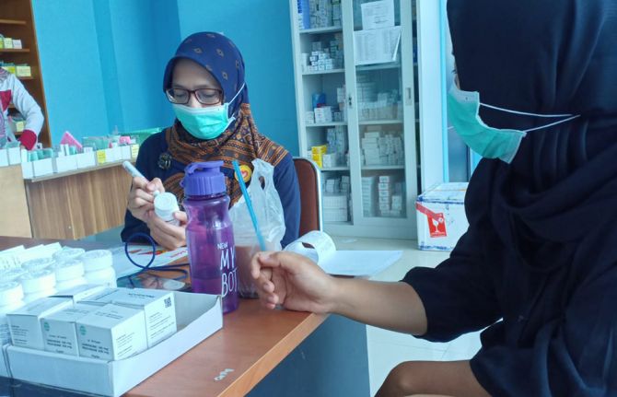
Input: Does the cardboard box at (111, 332) stretch wider than 10 centimeters? (yes/no)
Output: no
Input: Estimate how far the purple water bottle at (210, 233) lies from the plastic straw at (249, 204) in the physical scene. Round it. Tell me briefly.
Output: Around 8 centimeters.
Input: Depth to the surgical face mask at (484, 133), please. Round it. Tell me briefly.
Output: 113 centimeters from the camera.
Input: What's farther from the viewpoint: the plastic straw or the cardboard box at (111, 332)? Tell me briefly.
Output: It's the plastic straw.
Input: Width of the purple water bottle greater than 3.4 centimeters? (yes/no)
Output: yes
Input: Planning a pinch grasp: is the plastic straw narrower than the 2 centimeters finger gap? (yes/no)
Output: yes
Input: what depth is the white paper at (342, 258) at
Round it. Tell me briefly.
Output: About 128 centimeters.
Input: The purple water bottle: how long? Round it. Tell me briefly.
Output: About 19 centimeters.
